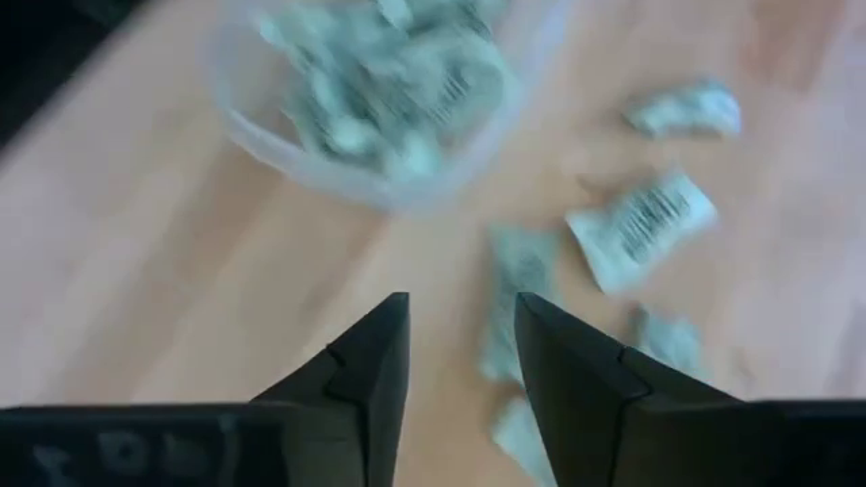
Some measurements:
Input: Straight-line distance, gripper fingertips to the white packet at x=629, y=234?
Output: Around 9.1 centimeters, I'd say.
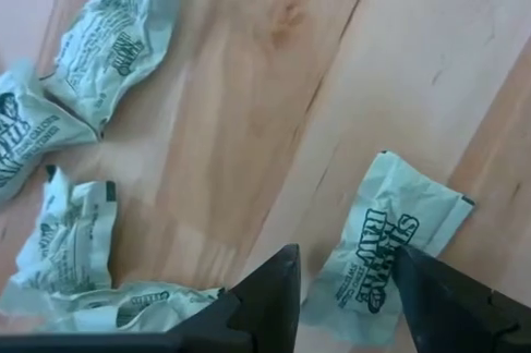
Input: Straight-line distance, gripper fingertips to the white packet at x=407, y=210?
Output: Around 2.4 centimeters, I'd say.
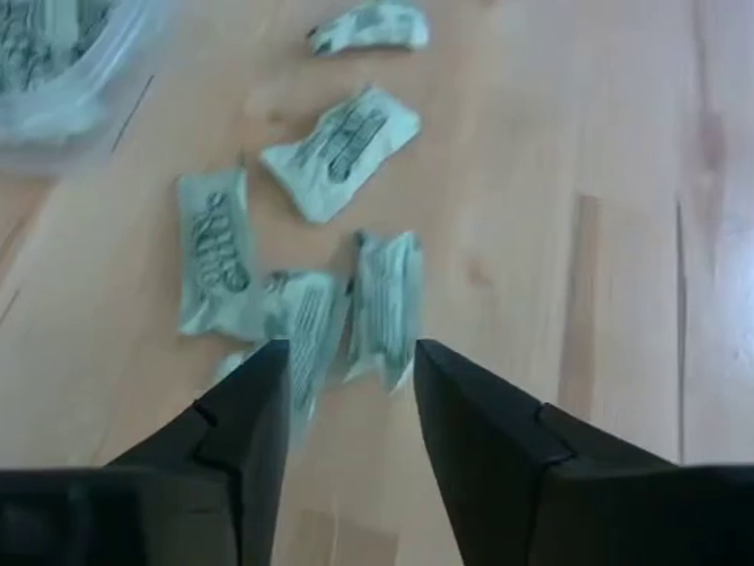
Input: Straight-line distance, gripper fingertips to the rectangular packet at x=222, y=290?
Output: Around 5.8 centimeters, I'd say.
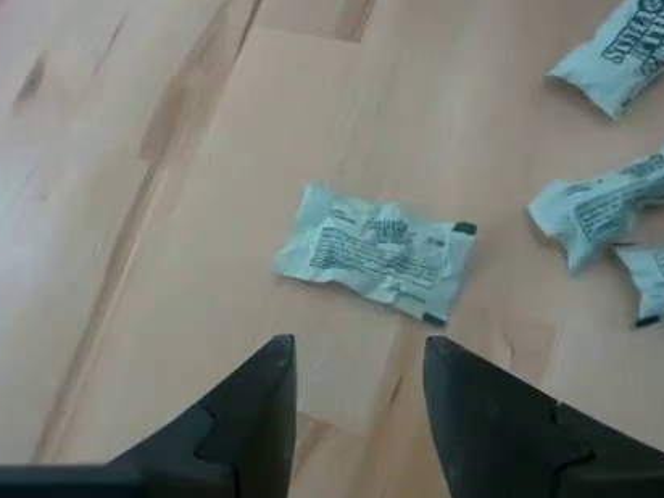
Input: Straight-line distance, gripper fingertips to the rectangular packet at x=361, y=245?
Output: Around 6.1 centimeters, I'd say.
